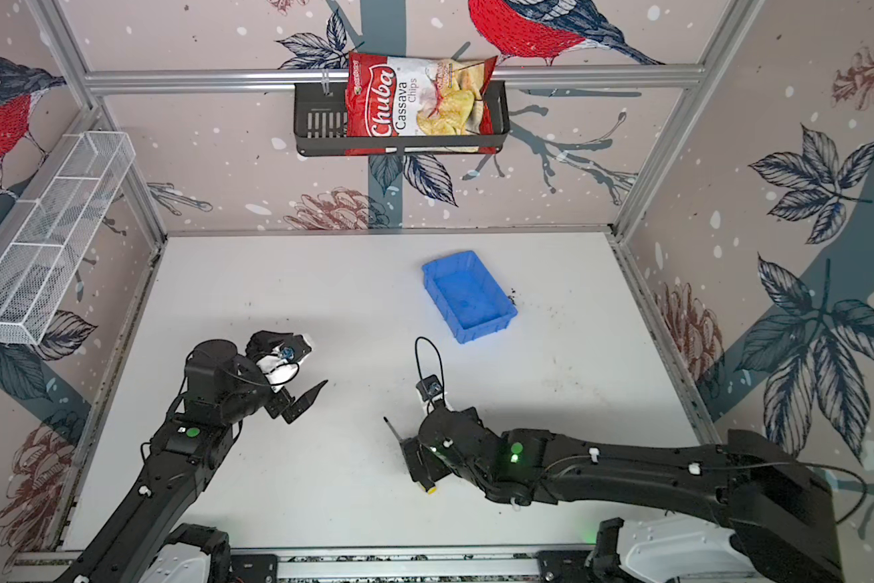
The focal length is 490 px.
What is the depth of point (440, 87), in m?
0.874
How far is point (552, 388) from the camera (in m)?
0.960
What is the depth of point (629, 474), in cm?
50.2
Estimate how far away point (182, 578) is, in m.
0.587
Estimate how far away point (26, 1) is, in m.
0.815
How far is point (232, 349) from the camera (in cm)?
64.8
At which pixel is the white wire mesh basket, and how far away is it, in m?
(14, 302), 0.708 m
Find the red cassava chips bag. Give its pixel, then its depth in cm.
(386, 95), 89.2 cm
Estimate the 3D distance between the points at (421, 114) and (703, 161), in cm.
58.6
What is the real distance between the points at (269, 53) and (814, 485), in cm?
98.5
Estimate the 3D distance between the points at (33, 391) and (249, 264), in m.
0.523
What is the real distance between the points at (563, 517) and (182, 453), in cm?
64.2
